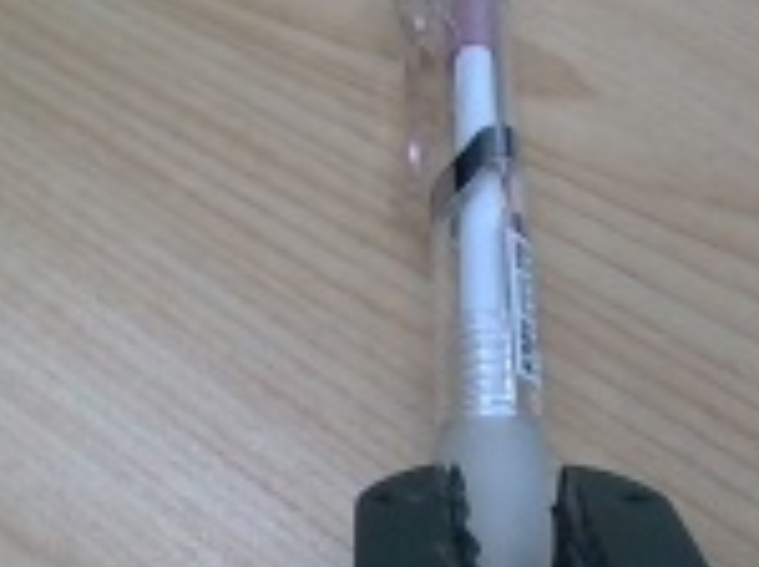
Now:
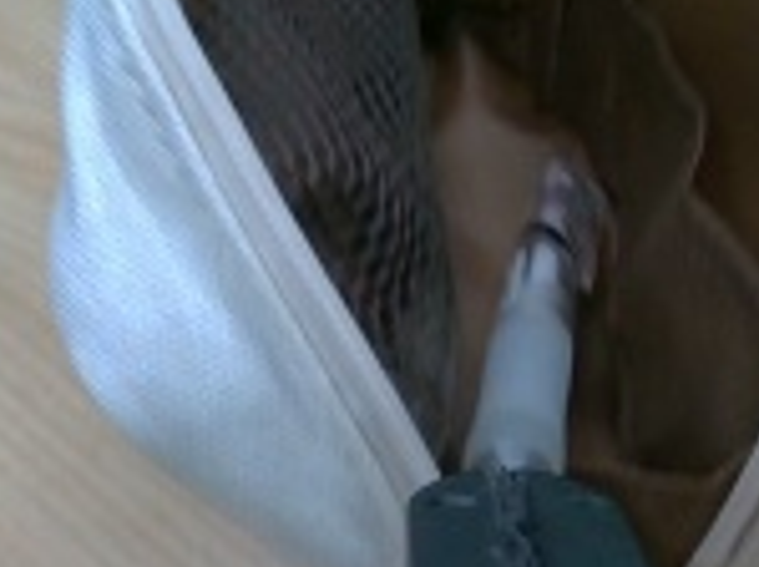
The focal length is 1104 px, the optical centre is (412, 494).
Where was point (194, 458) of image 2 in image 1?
out of view
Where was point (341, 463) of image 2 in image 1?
out of view
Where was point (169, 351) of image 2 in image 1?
out of view
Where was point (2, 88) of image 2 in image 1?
out of view
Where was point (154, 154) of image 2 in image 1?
out of view
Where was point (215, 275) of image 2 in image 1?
out of view
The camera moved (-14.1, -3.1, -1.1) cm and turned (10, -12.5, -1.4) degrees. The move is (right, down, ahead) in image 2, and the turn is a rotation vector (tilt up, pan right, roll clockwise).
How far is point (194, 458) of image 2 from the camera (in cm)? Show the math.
In image 1: out of view, so can't triangulate
Depth ≈ 10.6 cm
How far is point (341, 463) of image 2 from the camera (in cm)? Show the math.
In image 1: out of view, so can't triangulate
Depth ≈ 10.7 cm
